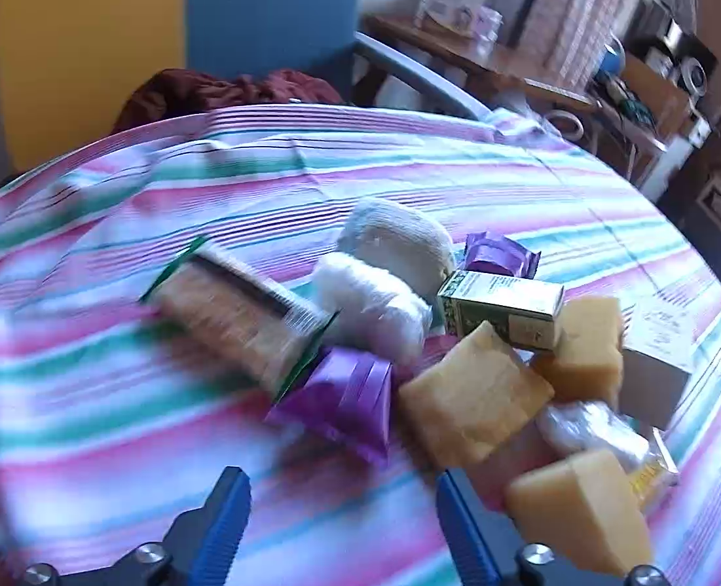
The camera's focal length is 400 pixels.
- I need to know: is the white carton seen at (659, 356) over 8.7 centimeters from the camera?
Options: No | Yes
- Yes
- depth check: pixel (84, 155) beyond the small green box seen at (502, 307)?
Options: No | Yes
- Yes
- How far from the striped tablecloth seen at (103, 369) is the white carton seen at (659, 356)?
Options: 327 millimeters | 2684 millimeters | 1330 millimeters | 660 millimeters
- 327 millimeters
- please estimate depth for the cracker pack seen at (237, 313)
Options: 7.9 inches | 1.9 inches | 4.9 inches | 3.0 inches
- 7.9 inches
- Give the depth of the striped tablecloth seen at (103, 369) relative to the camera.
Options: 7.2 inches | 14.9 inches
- 7.2 inches
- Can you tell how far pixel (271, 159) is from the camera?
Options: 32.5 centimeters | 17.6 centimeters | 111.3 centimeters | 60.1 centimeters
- 32.5 centimeters
